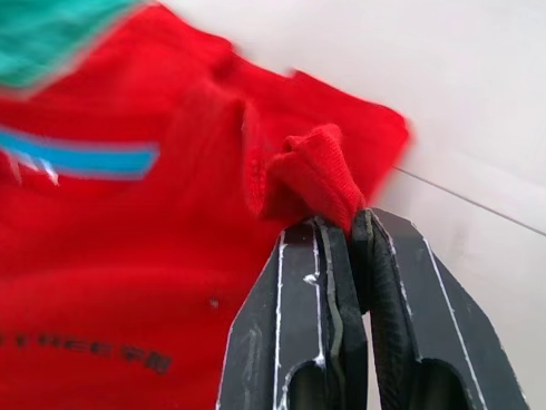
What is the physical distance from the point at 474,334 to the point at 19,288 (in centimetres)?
17.1

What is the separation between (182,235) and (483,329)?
138mm

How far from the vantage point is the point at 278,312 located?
6.4 centimetres

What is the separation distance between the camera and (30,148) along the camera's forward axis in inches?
8.21

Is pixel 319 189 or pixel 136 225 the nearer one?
pixel 319 189

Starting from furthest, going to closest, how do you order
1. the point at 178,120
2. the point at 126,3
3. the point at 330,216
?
the point at 126,3, the point at 178,120, the point at 330,216

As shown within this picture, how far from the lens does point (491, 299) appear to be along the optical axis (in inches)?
6.54

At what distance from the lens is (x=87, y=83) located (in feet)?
0.744

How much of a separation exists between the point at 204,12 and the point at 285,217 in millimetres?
193

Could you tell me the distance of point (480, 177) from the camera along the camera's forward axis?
188 mm

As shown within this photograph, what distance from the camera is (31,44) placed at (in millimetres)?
245

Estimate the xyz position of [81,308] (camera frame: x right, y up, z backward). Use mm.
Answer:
(-70, -38, -167)

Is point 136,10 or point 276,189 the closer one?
point 276,189

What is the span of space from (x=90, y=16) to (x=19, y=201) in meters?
0.122

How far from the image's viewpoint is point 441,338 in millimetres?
59

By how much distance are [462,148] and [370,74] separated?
0.060 metres

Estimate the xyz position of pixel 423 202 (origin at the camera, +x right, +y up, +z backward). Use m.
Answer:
(0.066, 0.001, -0.186)

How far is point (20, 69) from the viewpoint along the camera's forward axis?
0.239m

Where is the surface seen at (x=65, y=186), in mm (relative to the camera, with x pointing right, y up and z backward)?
(-92, 8, -200)

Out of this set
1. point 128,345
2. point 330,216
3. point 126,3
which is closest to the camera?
point 330,216

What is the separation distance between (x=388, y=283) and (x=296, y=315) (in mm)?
16

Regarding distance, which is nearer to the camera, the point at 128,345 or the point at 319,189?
the point at 319,189

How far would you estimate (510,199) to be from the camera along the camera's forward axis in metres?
0.183
